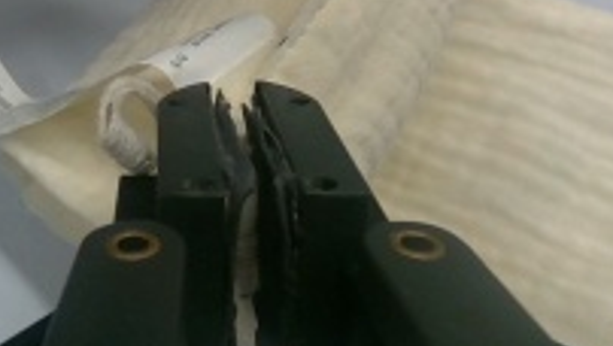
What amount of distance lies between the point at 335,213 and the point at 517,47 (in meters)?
0.157

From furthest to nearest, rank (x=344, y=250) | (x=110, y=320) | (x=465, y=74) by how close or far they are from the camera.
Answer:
(x=465, y=74) > (x=344, y=250) > (x=110, y=320)

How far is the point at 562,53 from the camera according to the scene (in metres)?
0.218

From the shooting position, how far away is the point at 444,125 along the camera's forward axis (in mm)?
198

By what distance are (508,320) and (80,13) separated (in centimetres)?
19.0

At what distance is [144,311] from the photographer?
0.199 ft

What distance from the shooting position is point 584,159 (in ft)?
0.648

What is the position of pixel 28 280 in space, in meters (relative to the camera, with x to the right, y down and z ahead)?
(-0.073, 0.029, 0.168)

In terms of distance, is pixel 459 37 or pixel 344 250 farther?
pixel 459 37

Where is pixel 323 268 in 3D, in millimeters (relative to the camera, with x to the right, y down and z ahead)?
(2, 11, 79)

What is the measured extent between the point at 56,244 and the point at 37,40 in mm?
76

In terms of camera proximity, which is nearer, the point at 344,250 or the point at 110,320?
the point at 110,320

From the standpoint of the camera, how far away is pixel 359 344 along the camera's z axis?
0.078 m

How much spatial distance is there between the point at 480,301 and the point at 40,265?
0.442 feet

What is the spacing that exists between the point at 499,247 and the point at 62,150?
112 mm

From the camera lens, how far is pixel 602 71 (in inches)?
8.50

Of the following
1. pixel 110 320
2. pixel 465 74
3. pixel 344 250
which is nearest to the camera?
pixel 110 320

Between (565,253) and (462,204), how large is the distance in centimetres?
2.6

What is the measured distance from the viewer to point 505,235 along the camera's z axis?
0.598 ft

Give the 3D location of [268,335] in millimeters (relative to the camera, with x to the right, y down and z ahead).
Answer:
(-5, 21, 88)

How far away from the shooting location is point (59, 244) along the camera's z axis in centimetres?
17.4

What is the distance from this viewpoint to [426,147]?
0.193 m
